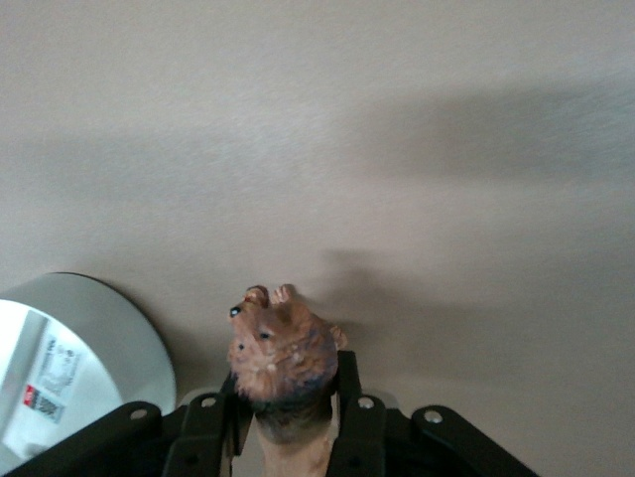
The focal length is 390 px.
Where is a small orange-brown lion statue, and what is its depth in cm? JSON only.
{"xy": [281, 352], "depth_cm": 11.8}
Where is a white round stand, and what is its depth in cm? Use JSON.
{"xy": [68, 367], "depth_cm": 18.8}
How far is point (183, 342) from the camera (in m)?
0.206
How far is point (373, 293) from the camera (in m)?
0.176
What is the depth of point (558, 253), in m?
0.154
